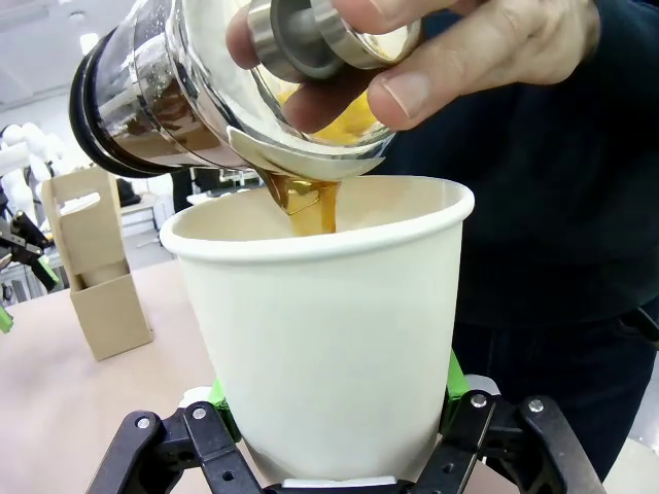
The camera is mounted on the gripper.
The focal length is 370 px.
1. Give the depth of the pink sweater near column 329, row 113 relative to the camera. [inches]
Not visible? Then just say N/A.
N/A
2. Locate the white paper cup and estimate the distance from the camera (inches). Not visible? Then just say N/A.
column 331, row 341, 2.8 inches
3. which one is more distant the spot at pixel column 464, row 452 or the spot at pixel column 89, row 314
spot at pixel column 89, row 314
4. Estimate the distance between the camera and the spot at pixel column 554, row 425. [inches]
3.1
